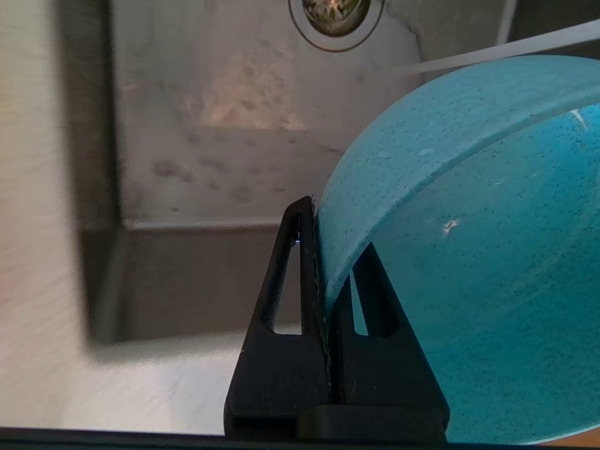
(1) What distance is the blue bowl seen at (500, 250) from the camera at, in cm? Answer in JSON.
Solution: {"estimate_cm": 16}
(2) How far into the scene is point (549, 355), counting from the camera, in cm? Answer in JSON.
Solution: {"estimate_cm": 14}
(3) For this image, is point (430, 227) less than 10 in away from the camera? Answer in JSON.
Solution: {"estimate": true}
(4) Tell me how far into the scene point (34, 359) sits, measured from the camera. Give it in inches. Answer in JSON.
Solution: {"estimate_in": 10}
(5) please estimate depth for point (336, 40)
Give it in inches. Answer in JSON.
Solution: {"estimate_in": 20}
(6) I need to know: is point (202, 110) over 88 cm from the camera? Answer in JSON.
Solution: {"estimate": false}
